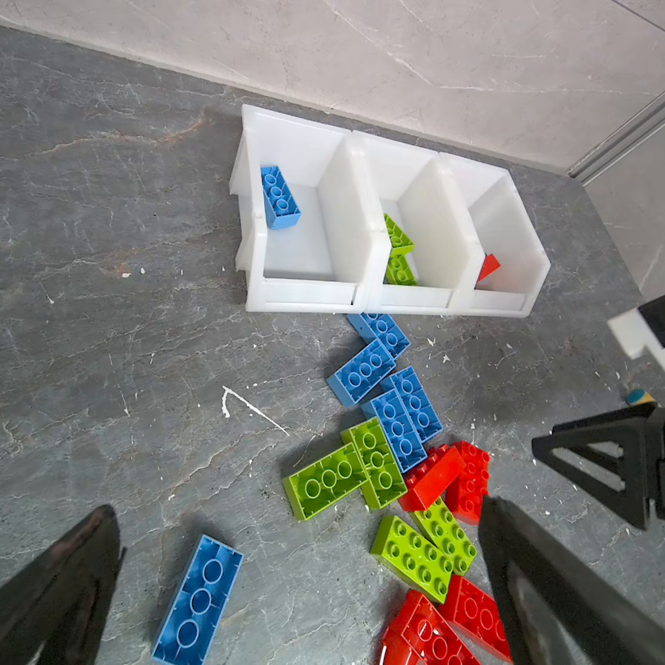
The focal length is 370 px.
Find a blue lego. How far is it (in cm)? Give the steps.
Pixel: (186, 633)
Endpoints: (174, 595), (221, 614)
Apparent span = sqrt((221 - 174)^2 + (614 - 595)^2) = 51 px
True span ≈ 3.2 cm
Depth = focal length * true span / apparent span = 370 * 3.2 / 51 = 23.2 cm
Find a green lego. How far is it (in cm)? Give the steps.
Pixel: (408, 555)
Endpoints: (378, 531), (448, 586)
Apparent span = sqrt((448 - 378)^2 + (586 - 531)^2) = 89 px
True span ≈ 6.9 cm
Depth = focal length * true span / apparent span = 370 * 6.9 / 89 = 28.7 cm
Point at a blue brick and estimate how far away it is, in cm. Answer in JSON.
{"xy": [404, 379], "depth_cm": 36.8}
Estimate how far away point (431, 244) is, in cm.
44.2
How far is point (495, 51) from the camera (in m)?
0.537
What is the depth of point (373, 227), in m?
0.351
